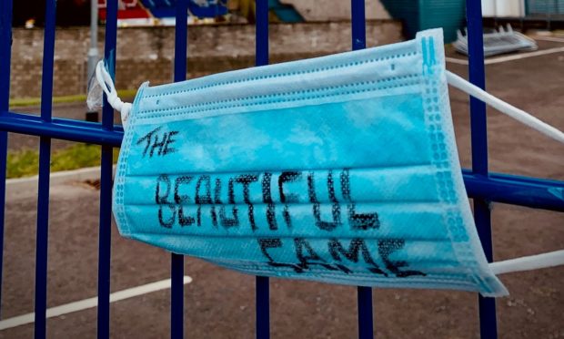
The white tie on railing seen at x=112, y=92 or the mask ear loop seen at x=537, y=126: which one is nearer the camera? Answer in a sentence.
Of the white tie on railing seen at x=112, y=92 and the mask ear loop seen at x=537, y=126, the one in front from the camera's view is the mask ear loop.
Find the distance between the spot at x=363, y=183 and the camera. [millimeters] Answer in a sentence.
From where the picture was taken, the spot at x=363, y=183 is about 352 mm away.
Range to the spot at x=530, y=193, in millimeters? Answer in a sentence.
From the lens, the spot at x=530, y=193 is about 345 mm away.
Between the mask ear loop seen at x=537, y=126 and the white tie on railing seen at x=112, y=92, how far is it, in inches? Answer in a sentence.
As the crow flies, the white tie on railing seen at x=112, y=92 to the mask ear loop seen at x=537, y=126 is 8.9 in.
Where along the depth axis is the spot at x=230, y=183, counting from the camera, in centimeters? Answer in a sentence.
In this image, the depth of the spot at x=230, y=183 is roughly 38.6 cm.
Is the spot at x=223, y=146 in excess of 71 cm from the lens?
no
